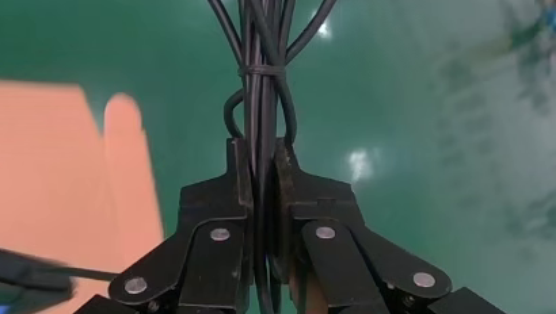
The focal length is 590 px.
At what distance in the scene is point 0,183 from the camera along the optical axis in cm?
47.0

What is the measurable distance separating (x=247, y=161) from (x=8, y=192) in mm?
398

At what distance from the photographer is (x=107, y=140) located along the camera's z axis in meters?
0.571

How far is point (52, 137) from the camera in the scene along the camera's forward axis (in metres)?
0.519

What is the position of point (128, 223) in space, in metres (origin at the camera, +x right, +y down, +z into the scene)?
(-0.146, 0.065, 0.562)

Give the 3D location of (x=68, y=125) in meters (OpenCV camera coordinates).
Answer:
(-0.196, -0.030, 0.536)

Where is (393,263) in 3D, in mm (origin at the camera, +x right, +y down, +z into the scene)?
(21, 19, 109)

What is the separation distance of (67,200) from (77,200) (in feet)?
0.040

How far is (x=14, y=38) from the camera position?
23.54 inches

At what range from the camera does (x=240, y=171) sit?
138 mm

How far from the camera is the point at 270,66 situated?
136 mm

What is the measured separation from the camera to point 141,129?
23.92 inches

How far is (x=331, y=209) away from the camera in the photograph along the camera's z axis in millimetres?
126

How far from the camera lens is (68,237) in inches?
19.93
